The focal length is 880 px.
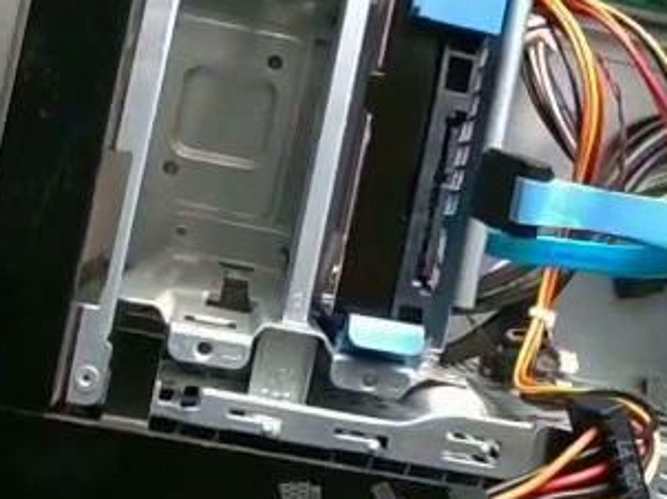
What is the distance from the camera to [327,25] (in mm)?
338

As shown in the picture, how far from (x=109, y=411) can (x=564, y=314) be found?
228 mm

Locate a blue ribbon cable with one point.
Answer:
[599, 230]

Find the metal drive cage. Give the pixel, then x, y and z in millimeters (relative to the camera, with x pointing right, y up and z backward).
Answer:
(228, 122), at (-41, 50, -338)

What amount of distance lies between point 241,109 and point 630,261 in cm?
16.9

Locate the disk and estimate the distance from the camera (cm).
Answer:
(440, 142), 19.4 cm

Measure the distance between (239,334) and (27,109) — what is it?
0.211 ft

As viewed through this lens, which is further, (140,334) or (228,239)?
(228,239)

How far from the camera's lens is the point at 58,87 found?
16.4 cm

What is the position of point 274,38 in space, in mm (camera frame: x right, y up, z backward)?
(-23, 83, -337)

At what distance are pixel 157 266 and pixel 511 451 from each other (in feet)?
0.436

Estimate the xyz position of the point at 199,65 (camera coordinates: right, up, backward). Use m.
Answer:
(-0.052, 0.072, -0.335)

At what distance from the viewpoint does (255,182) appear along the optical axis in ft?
1.115

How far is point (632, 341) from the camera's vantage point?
0.361m

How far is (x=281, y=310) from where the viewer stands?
197 mm

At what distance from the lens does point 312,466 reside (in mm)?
175

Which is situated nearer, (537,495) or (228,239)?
(537,495)

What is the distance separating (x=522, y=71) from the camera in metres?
0.343

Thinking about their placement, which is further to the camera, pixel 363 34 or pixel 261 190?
pixel 261 190

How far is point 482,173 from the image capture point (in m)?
0.169
